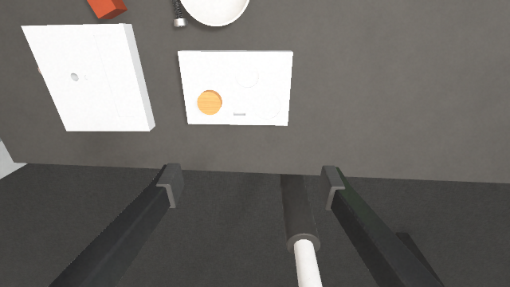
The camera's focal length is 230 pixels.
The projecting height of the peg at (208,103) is 16 millimetres.
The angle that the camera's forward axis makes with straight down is 27 deg.
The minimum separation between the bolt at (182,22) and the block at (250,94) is 37 millimetres.
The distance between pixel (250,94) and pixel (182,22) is 160 millimetres.
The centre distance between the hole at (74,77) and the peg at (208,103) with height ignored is 249 millimetres.
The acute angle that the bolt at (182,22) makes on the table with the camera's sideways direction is 83 deg.
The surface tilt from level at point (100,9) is 0 deg.
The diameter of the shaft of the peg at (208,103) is 43 millimetres.
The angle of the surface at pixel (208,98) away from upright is 90 deg.
